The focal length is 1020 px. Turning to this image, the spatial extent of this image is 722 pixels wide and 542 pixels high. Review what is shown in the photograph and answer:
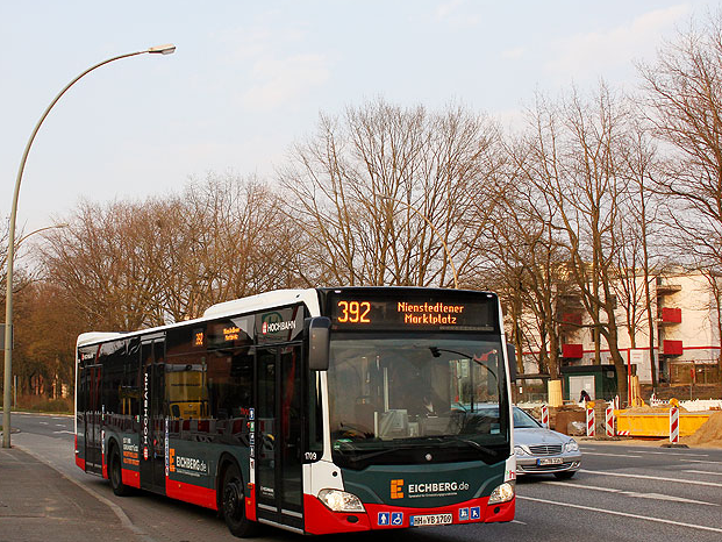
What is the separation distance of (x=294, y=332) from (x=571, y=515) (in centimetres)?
523

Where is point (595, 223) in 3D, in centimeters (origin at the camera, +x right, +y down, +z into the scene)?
(1070, -213, 4765)

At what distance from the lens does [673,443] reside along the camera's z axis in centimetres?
3228

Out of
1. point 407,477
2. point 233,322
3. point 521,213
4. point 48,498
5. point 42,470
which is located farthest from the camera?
point 521,213

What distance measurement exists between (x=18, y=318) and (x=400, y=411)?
50627mm

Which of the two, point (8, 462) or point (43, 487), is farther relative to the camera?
point (8, 462)

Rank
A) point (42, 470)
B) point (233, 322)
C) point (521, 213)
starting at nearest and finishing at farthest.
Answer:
point (233, 322) → point (42, 470) → point (521, 213)

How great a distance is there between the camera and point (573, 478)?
19.1 metres

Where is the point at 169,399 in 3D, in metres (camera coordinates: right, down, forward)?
(-2.80, 1.87, 14.71)

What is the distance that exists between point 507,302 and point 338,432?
41.6 m

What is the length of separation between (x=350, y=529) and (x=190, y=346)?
15.6ft

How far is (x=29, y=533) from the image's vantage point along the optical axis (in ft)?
38.8

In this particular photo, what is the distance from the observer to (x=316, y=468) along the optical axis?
10252 millimetres

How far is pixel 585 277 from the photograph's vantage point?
48.2 meters

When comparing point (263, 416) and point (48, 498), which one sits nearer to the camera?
point (263, 416)

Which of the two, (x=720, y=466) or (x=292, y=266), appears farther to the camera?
(x=292, y=266)

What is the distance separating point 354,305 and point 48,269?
44.8m

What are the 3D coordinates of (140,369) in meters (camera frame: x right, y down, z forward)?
(-3.53, 1.57, 16.11)

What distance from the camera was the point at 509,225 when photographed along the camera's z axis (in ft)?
161

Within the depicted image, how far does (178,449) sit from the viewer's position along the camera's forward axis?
14.3m

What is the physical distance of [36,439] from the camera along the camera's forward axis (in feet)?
118

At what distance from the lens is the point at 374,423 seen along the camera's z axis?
10423 mm

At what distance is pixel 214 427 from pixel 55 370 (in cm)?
6057
